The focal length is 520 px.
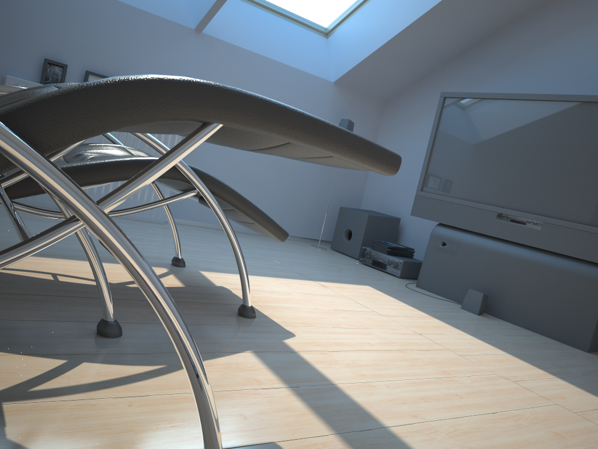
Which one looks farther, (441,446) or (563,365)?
(563,365)

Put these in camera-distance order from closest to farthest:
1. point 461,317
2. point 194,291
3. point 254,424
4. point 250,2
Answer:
1. point 254,424
2. point 194,291
3. point 461,317
4. point 250,2

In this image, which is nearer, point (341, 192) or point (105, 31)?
point (105, 31)

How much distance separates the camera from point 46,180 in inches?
26.9

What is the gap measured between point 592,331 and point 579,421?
4.32 feet

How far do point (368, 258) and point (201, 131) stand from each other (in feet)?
11.5

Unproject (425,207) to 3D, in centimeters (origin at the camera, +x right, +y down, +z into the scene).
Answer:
(94, -12, 386)

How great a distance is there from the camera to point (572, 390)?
2.09 meters

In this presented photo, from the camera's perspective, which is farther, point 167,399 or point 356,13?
point 356,13

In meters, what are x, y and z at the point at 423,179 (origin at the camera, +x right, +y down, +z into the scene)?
(0.94, -0.34, 3.90)

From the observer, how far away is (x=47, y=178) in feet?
2.24

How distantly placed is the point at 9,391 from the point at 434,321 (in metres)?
2.14

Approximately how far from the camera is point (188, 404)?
4.08ft

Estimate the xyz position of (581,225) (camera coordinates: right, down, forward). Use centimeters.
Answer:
(165, 1, 302)

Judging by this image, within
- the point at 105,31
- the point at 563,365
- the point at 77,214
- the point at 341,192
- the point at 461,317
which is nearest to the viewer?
the point at 77,214

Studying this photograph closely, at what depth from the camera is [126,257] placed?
0.76 meters

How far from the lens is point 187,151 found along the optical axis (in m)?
0.85

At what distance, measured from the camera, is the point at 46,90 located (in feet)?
3.89

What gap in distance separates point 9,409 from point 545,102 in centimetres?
330

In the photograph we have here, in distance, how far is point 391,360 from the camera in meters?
1.94

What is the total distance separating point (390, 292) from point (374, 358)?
4.84ft

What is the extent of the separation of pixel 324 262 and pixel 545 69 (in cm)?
217

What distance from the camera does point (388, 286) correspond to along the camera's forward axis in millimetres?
3548
